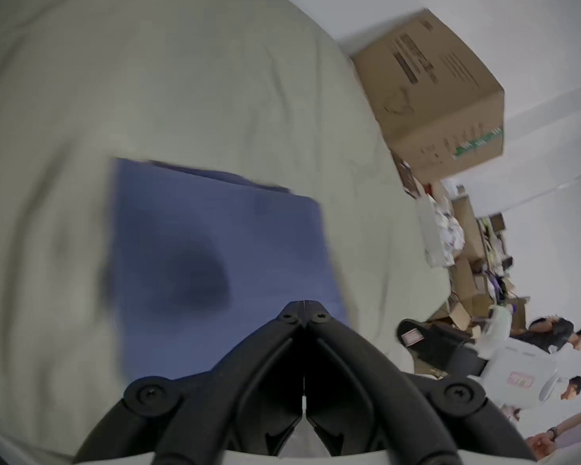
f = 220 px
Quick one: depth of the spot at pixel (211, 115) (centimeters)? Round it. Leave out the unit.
22
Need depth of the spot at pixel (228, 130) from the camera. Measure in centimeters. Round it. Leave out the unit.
24
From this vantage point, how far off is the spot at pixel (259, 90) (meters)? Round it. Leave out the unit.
0.29
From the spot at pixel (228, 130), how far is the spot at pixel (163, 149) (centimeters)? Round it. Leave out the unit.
9
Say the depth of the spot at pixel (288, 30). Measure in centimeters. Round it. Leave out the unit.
45
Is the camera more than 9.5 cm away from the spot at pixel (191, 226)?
yes
